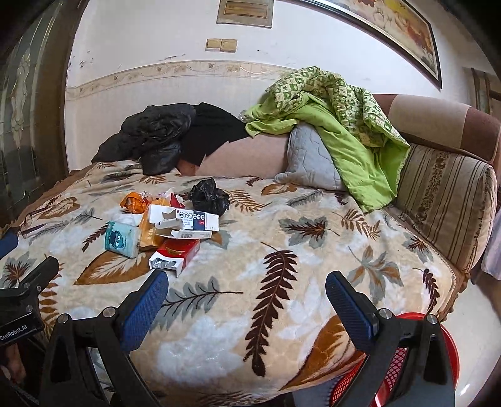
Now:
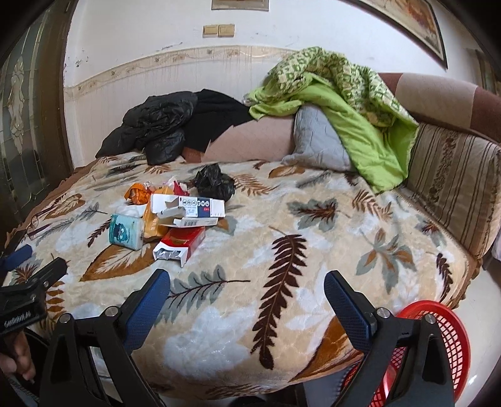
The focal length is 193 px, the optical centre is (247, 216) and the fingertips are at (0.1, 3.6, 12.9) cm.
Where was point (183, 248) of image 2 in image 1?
[178, 259]
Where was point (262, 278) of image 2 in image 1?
[255, 290]
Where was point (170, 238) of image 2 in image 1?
[166, 248]
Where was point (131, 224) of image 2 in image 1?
[128, 232]
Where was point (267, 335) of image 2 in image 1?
[260, 343]
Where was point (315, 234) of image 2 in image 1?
[305, 250]
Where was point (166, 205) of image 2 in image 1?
[163, 216]
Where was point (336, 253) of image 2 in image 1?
[325, 269]
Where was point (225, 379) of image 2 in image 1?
[219, 386]
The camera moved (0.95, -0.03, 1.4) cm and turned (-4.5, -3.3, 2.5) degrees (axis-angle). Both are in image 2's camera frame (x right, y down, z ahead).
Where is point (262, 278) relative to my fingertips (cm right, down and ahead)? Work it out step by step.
Same point in image 1: (255, 290)
Lens distortion: small
With the camera's turn undone = (255, 290) rotated by (4.5, 3.3, -2.5) degrees = (269, 273)
Parallax in x = 269 - 262 = 7 px, too small to triangulate
Depth ≈ 25.5 cm
Right of the camera ≈ 2.2 cm
Down from the camera ≈ 8.5 cm
From the fingertips = (right, down, depth) - fingertips = (2.2, 8.5, 25.5) - (0.1, 3.6, 12.9) = (2.1, 4.9, 12.6) cm
Is that point where the fingertips would close? no
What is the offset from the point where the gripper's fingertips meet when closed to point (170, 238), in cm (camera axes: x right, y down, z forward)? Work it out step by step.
Same point in image 1: (166, 248)
Lens distortion: too large to triangulate
Depth ≈ 29.7 cm
Right of the camera ≈ -12.6 cm
Down from the camera ≈ 3.6 cm
From the fingertips = (right, down, depth) - fingertips = (-12.6, 3.6, 29.7) - (0.1, 3.6, 12.9) = (-12.7, 0.0, 16.8) cm
Is that point where the fingertips would close? no
